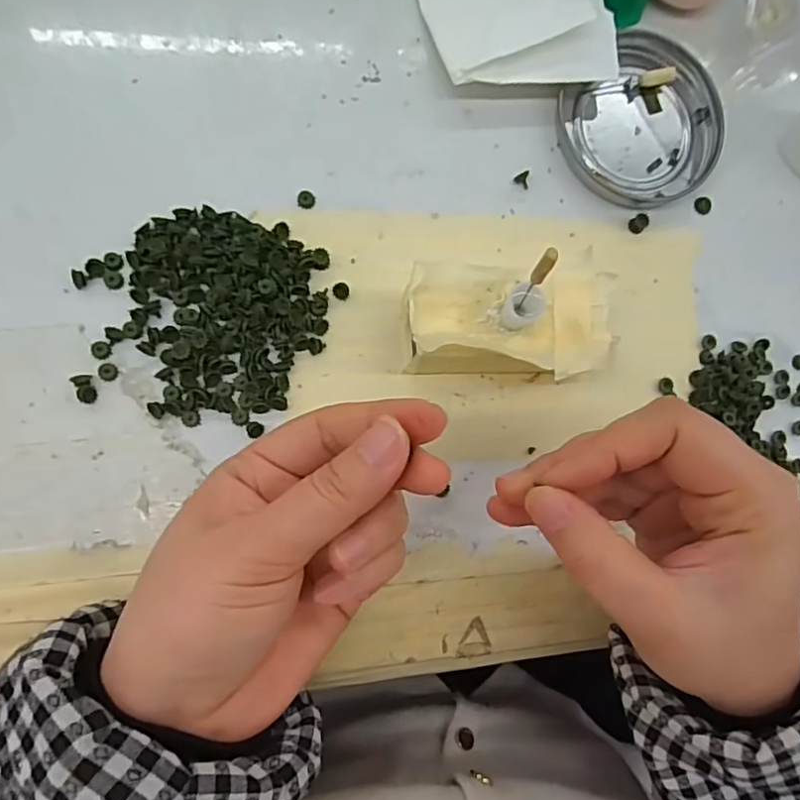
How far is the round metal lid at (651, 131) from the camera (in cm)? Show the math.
Edge pixels: (640, 28), (640, 211)
Actual size ≈ 8.5 cm
Apparent size = 211 - 28 = 183 px
Focal length ≈ 580 px
Distance = focal length × actual size / apparent size = 580 × 8.5 / 183 = 26.9 cm
